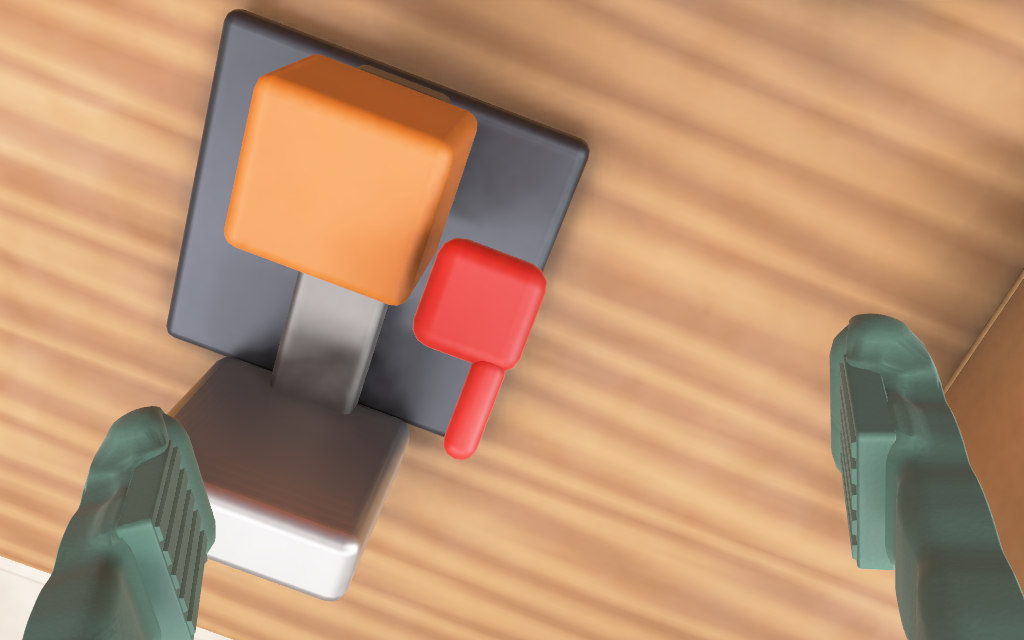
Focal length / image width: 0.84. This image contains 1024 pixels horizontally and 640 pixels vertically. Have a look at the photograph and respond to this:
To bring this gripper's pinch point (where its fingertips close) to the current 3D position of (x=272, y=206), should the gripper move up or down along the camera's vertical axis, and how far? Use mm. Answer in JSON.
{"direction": "up", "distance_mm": 49}

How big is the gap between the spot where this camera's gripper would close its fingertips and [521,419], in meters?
0.119

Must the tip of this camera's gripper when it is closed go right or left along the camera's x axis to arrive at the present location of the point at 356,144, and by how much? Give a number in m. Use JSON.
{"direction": "left", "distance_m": 0.035}

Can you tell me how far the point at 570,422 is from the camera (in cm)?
29.2

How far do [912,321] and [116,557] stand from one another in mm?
226

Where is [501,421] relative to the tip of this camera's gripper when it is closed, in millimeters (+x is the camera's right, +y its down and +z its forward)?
(-3, 12, 120)

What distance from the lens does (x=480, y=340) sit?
0.632 ft

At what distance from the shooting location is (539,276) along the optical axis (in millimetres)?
193

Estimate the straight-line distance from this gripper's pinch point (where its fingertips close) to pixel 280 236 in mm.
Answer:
76

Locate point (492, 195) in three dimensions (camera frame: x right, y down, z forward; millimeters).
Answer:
(-6, -36, 252)

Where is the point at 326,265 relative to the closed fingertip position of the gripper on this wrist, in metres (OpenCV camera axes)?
(-0.044, -0.036, 0.033)

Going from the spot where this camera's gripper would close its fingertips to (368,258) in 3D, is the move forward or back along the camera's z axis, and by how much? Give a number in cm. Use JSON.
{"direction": "forward", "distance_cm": 3.1}

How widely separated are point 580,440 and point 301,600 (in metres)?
0.135

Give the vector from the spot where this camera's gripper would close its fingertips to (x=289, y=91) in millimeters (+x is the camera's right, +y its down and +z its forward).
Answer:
(-49, -73, 18)

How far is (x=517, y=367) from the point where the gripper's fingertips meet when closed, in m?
0.111

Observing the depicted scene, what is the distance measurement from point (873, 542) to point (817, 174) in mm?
138

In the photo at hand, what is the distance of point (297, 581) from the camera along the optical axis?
0.236 metres

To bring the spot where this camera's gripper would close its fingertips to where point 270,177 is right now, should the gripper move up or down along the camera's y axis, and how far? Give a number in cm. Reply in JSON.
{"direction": "up", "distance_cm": 5.6}

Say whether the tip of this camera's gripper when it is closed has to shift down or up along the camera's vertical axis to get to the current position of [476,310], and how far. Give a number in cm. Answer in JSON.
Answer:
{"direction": "up", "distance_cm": 2.5}

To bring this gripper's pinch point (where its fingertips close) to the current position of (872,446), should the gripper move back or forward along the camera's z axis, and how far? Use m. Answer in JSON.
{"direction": "back", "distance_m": 0.044}
